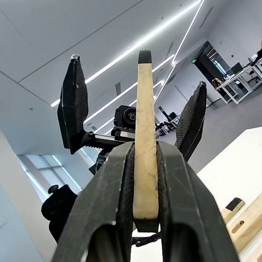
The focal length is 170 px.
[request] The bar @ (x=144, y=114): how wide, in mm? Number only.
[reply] 11
